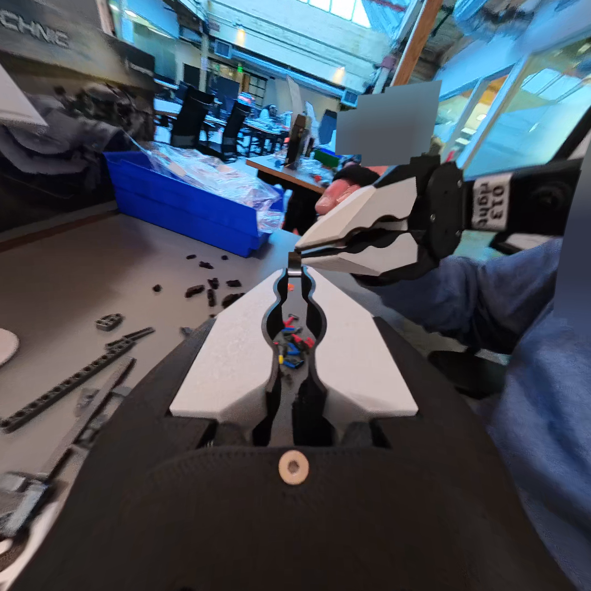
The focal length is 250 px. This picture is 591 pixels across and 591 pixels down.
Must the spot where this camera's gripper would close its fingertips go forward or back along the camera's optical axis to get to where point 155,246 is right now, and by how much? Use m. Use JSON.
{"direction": "forward", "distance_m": 0.275}

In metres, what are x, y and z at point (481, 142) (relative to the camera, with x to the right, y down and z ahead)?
(2.513, -2.056, 3.343)

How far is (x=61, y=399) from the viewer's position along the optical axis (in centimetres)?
20.5

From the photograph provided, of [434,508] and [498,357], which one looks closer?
[434,508]

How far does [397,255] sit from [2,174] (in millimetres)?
492

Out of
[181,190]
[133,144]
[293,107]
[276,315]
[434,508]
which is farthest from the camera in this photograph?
[293,107]

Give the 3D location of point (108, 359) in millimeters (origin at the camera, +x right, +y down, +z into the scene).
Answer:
(-178, 61, 236)

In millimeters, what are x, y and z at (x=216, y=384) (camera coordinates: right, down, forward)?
(-22, 25, 70)

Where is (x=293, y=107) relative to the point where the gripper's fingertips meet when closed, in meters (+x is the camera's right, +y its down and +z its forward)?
(-0.015, -1.391, 1.707)

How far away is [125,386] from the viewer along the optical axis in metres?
0.218

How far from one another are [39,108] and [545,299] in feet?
2.355

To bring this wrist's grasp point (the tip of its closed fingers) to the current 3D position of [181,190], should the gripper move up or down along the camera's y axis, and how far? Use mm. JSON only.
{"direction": "up", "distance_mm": 165}

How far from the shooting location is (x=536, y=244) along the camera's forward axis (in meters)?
0.512

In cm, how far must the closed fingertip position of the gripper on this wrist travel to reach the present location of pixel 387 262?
7.2

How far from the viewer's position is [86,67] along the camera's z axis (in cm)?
37.9

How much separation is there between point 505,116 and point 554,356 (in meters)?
4.648

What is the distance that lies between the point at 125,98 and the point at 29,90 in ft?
0.593

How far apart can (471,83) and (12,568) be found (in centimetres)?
606.5

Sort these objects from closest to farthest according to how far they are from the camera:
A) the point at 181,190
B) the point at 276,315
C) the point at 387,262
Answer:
the point at 276,315
the point at 387,262
the point at 181,190

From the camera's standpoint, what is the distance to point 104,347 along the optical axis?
25.0 cm

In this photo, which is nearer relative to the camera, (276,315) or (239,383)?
(239,383)

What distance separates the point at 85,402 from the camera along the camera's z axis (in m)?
0.203

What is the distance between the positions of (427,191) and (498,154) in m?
4.543

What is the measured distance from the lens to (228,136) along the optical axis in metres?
2.951

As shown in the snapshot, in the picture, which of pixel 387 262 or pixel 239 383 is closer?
pixel 239 383

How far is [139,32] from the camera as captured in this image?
4824 mm

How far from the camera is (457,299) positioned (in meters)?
0.377
